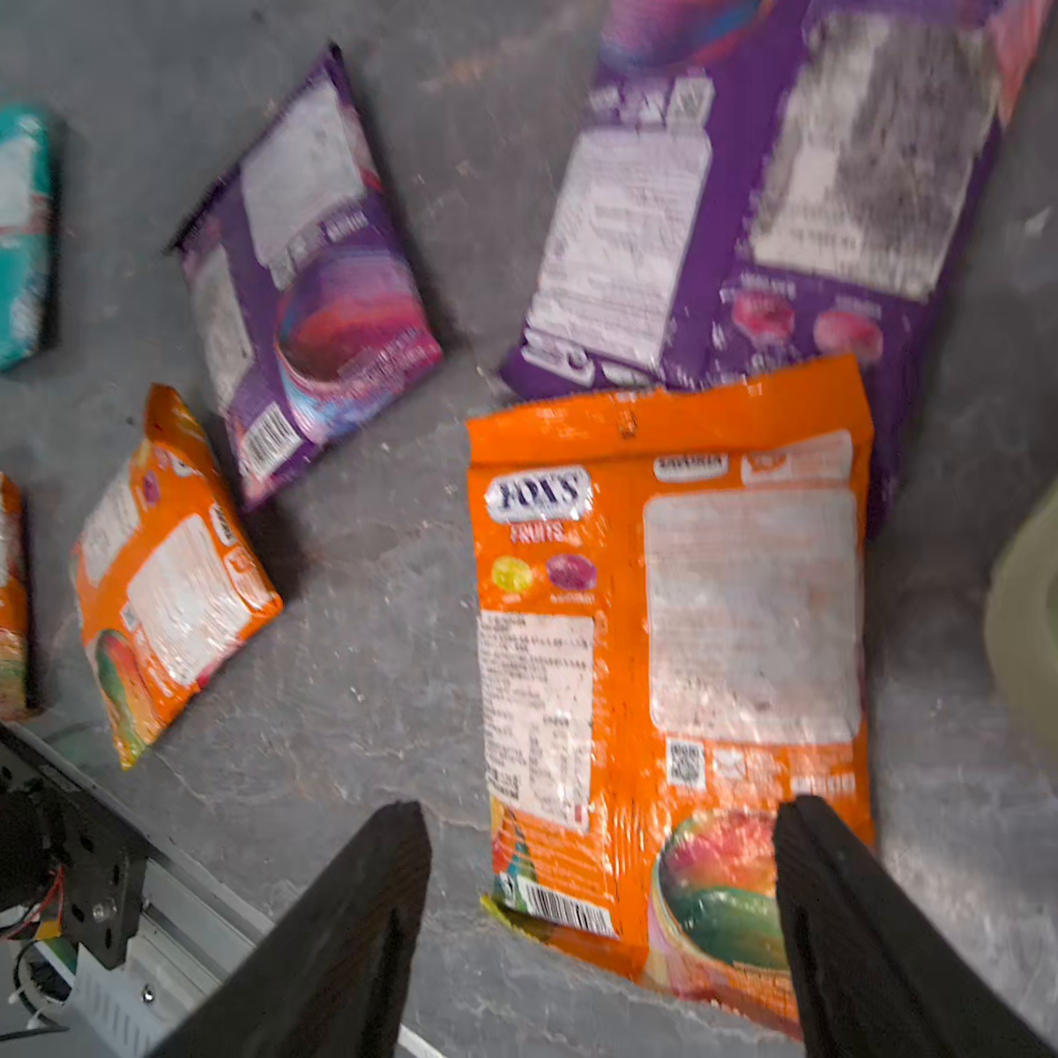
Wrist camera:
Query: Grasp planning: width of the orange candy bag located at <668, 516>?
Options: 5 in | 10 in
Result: 5 in
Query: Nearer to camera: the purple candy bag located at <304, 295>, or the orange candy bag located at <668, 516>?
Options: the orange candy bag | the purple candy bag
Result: the orange candy bag
